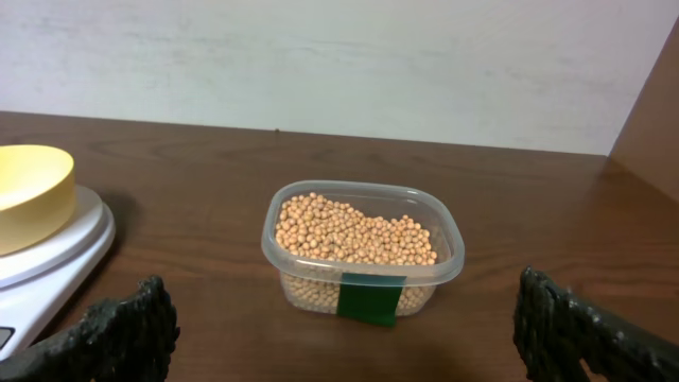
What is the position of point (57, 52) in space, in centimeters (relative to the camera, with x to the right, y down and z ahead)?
(-43.4, -21.3, 53.2)

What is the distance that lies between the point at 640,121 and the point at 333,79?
53.9 centimetres

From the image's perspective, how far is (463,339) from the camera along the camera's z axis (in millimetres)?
284

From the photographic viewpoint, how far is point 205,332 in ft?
0.883

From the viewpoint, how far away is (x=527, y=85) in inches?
23.10

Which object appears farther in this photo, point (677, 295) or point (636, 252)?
point (636, 252)

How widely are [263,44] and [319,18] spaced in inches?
3.77

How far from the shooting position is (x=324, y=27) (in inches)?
20.86

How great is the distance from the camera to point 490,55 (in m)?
0.560

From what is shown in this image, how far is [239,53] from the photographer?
544 millimetres

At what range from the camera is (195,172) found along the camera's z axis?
1.551 feet

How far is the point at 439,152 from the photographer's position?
597 millimetres

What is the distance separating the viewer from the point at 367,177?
502 millimetres

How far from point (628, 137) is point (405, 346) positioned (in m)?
0.624

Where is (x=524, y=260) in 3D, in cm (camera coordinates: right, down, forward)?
(20.7, 7.9, 37.6)

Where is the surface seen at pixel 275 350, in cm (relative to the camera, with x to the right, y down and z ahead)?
(-4.6, 12.3, 26.2)

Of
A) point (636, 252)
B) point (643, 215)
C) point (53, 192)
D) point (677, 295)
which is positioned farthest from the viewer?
point (643, 215)

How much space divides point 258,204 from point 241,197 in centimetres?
2.6

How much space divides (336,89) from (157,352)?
53.9 cm

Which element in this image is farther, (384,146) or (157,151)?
(384,146)

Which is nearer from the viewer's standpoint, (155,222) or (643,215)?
(155,222)

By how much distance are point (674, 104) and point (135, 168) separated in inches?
31.86

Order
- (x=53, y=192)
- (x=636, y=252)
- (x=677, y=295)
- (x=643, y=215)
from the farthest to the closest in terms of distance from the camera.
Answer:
(x=643, y=215) > (x=636, y=252) > (x=677, y=295) > (x=53, y=192)
